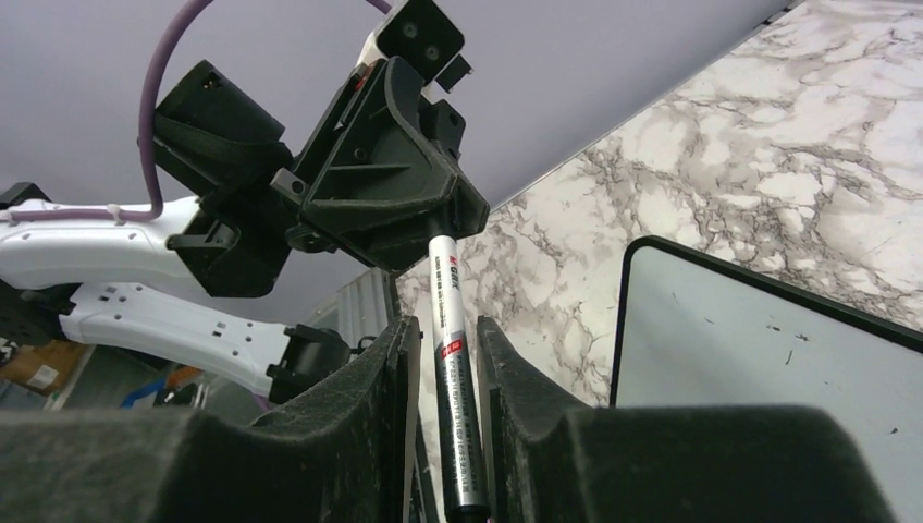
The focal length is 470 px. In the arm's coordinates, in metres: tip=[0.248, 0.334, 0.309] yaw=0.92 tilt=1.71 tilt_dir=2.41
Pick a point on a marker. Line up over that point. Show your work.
Marker: pixel (452, 372)
Spot straight below the gripper: (447, 324)
Error right in the image ≈ 0.003 m
Error up in the image ≈ -0.020 m
Image right, in the arm's axes = (cos(yaw), sin(yaw)) = (cos(0.92), sin(0.92)) = (0.606, 0.796)
Image up, in the arm's axes = (-sin(yaw), cos(yaw)) = (-0.796, 0.606)
Move = error right × image right + error up × image up = 0.003 × (0.606, 0.796) + (-0.020) × (-0.796, 0.606) = (0.018, -0.010) m
Goal = tip + move = (0.248, 0.334) + (0.018, -0.010) = (0.266, 0.324) m
Distance to move = √(0.018² + (-0.010)²) = 0.021 m
Lined up already (within 0.02 m)? 0.021 ≥ 0.02, so no
